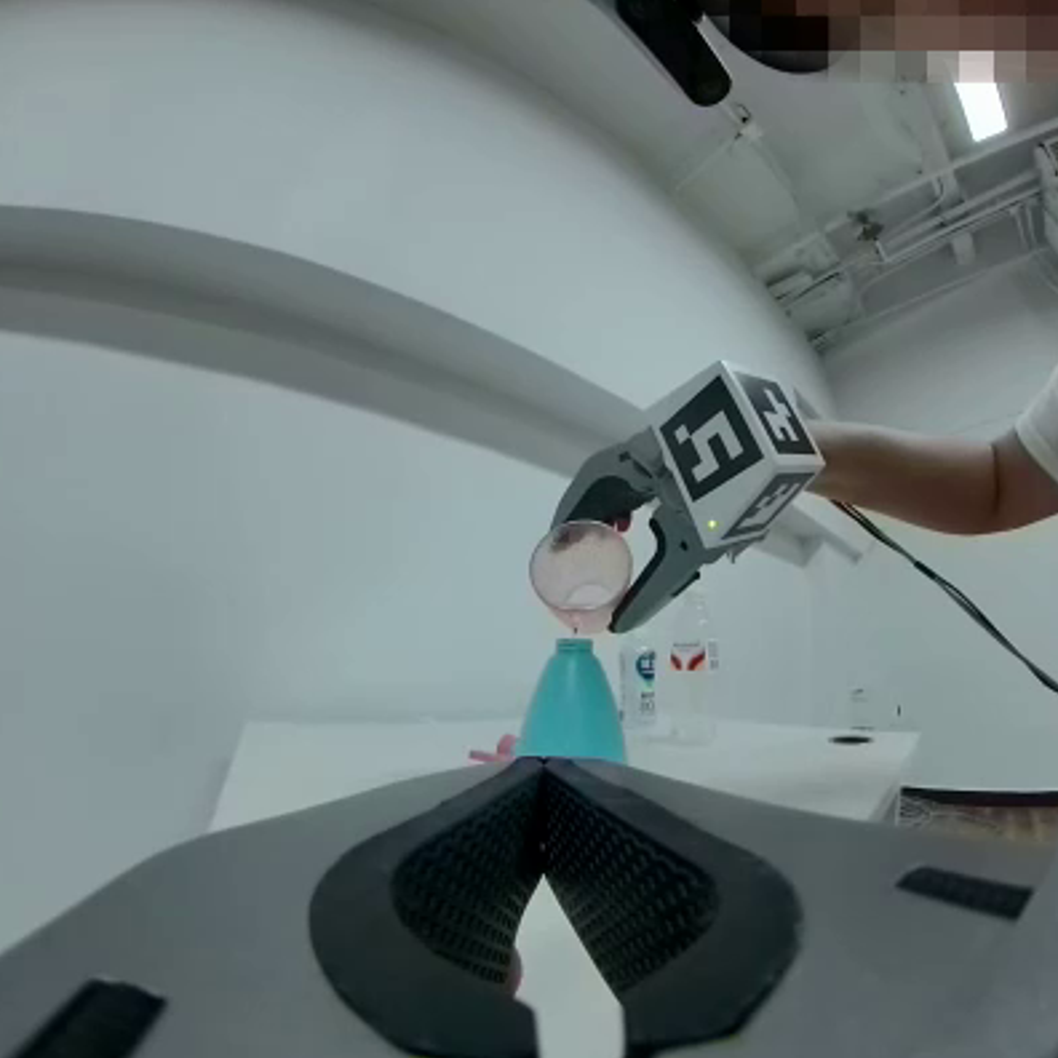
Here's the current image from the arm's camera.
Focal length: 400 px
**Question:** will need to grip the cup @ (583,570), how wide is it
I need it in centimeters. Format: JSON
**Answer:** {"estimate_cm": 8.2}

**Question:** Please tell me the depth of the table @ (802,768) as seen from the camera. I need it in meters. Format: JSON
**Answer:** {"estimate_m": 0.397}

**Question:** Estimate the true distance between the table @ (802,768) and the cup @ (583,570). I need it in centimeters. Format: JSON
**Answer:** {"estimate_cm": 37.1}

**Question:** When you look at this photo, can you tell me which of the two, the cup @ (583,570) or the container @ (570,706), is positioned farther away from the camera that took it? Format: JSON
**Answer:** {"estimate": "cup"}

